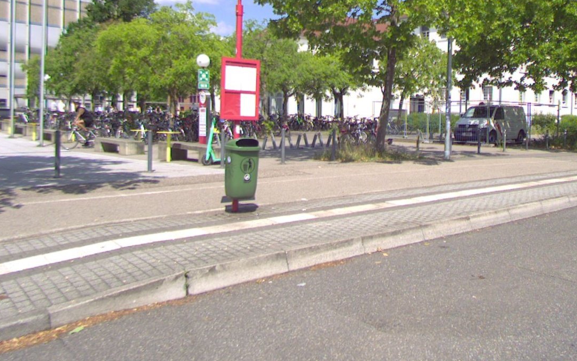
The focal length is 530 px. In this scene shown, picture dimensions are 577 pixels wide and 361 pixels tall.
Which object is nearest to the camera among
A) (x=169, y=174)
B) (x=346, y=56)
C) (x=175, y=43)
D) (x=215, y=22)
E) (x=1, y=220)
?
(x=1, y=220)

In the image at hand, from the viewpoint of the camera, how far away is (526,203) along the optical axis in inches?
305

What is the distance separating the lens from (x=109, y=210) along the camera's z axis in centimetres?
669

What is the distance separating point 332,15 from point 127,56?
1430 cm

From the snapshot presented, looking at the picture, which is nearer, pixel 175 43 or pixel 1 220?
pixel 1 220

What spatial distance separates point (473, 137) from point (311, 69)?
1384cm

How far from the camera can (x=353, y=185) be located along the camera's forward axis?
9.13 meters

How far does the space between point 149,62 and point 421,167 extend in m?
15.6

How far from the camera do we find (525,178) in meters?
10.5

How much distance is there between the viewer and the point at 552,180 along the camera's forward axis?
10.4 meters

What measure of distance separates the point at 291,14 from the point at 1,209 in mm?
9852

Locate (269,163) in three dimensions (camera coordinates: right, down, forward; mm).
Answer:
(-432, -414, 13018)

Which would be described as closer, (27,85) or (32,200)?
(32,200)

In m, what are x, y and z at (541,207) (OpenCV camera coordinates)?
(3.94, 0.42, 7.90)

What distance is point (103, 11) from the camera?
7676 cm

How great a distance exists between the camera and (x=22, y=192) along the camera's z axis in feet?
25.5

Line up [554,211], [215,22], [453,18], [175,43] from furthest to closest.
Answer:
[215,22]
[175,43]
[453,18]
[554,211]

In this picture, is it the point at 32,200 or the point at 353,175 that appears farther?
the point at 353,175

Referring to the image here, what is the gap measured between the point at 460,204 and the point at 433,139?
19.9 m

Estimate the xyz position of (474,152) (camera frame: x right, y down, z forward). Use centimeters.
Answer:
(660, -94, 1808)

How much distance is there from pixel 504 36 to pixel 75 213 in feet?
75.2

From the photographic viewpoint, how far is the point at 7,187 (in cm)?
825

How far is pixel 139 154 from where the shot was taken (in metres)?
17.4
